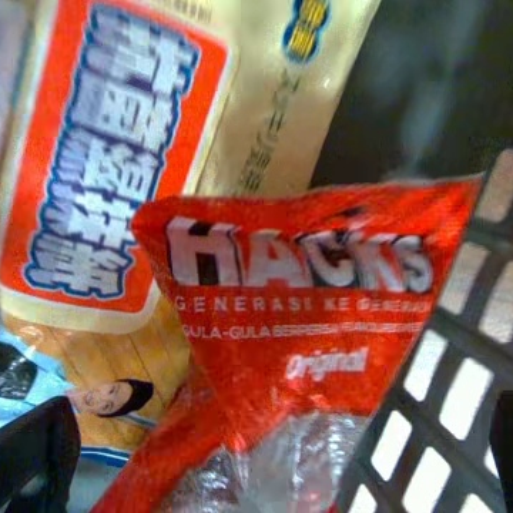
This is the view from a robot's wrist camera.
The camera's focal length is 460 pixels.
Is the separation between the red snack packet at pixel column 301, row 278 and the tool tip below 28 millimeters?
No.
